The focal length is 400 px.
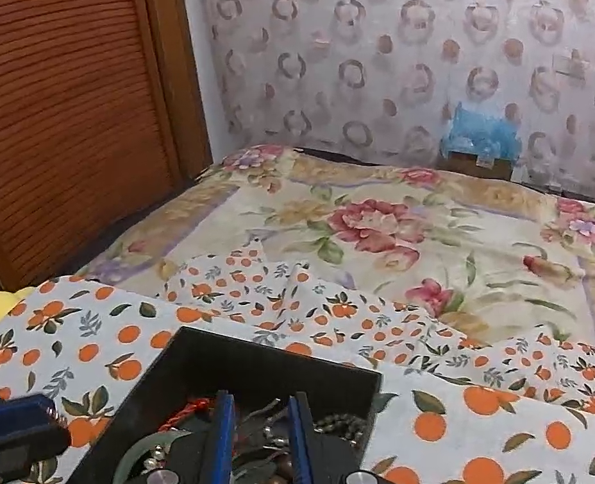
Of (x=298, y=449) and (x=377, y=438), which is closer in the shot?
(x=298, y=449)

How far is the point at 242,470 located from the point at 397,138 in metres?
1.95

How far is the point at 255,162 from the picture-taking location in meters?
1.35

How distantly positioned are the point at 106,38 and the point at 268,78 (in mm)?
1187

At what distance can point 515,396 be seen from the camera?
23.0 centimetres

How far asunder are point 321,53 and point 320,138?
0.47 meters

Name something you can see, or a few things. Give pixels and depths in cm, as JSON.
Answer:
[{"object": "box", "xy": [263, 357], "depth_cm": 21.9}]

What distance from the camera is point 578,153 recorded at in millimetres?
1522

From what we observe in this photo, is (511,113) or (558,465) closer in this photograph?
(558,465)

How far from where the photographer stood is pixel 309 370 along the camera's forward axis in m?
0.21

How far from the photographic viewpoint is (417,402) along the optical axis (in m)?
0.24

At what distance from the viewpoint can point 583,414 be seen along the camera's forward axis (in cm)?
20.7

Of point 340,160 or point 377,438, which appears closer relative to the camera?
point 377,438

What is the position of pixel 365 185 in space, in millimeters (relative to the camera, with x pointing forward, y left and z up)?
(1233, -214, 182)

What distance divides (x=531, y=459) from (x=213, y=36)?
230.0 centimetres

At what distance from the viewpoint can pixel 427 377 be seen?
9.93 inches

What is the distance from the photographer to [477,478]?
7.35 inches

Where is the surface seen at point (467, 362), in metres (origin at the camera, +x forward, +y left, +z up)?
(0.519, -0.252, -0.165)
